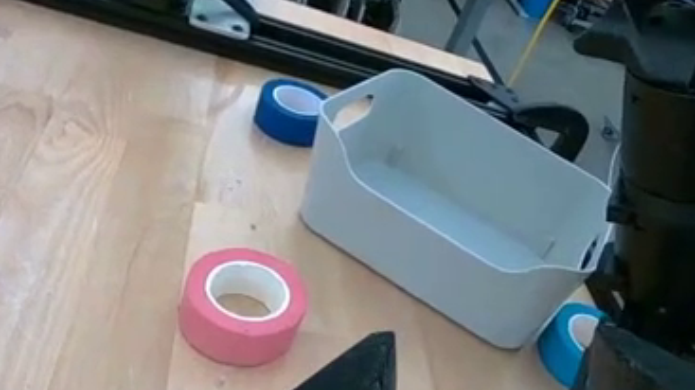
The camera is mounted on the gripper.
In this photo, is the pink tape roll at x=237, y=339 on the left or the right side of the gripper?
Left.

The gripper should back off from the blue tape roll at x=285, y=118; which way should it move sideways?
Right.

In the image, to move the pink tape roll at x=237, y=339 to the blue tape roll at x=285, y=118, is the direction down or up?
Up.

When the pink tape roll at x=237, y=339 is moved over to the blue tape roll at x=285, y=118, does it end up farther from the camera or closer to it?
Farther.

